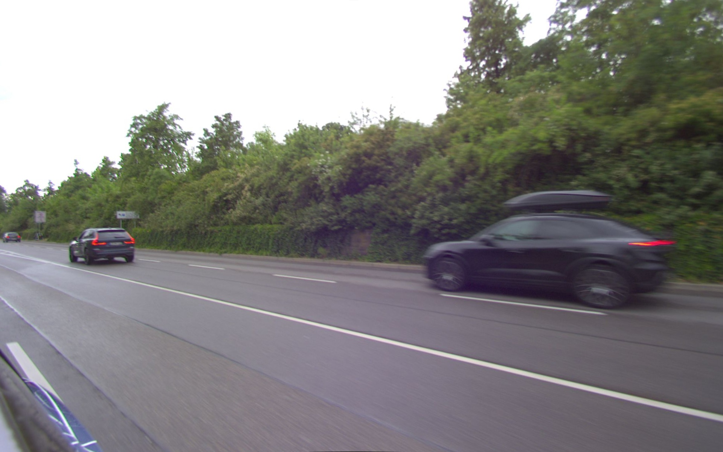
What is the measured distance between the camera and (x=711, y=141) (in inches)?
338

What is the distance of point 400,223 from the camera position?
1322cm

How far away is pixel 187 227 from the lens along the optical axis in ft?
80.4

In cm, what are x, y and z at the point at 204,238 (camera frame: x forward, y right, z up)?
(2309, -932, -84)

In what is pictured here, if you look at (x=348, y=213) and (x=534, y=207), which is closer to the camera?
(x=534, y=207)

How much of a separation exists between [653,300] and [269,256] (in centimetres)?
1495

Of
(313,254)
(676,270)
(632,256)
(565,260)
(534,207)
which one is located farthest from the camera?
(313,254)

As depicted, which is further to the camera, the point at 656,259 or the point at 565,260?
the point at 565,260

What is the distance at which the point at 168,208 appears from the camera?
29.0 meters

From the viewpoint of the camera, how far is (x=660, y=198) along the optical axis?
6292mm

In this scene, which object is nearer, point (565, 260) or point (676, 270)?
point (676, 270)

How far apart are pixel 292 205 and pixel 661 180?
1424 centimetres

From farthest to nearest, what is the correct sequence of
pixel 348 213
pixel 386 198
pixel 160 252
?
1. pixel 160 252
2. pixel 348 213
3. pixel 386 198

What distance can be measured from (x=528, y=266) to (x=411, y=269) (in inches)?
215

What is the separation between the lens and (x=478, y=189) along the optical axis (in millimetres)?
11501

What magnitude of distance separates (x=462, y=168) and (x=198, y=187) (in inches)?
794

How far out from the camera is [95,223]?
40.7m

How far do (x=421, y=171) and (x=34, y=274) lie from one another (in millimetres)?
15602

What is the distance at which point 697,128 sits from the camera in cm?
912

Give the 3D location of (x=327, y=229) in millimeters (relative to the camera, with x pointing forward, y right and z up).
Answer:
(15939, -1207, -193)

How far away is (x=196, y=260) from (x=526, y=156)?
16149 mm

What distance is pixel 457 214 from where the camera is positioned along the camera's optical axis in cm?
1202

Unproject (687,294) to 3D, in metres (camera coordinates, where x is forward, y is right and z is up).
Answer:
(5.68, 5.01, -1.02)
